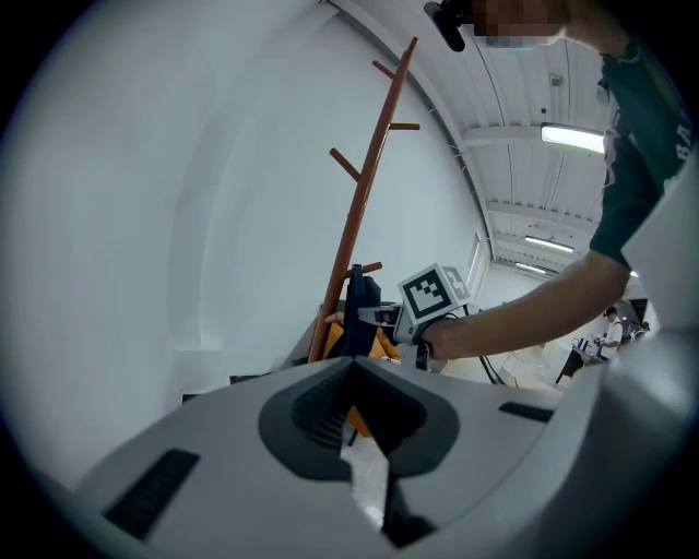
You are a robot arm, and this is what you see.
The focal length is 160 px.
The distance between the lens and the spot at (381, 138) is 31 centimetres.
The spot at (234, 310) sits 71 centimetres from the camera.
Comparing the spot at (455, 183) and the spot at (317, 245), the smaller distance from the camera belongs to the spot at (317, 245).
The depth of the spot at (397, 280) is 144 centimetres.
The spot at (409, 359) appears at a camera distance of 25 centimetres.
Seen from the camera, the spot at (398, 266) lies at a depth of 139 centimetres.
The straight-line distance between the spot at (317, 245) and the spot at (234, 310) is 55 centimetres.
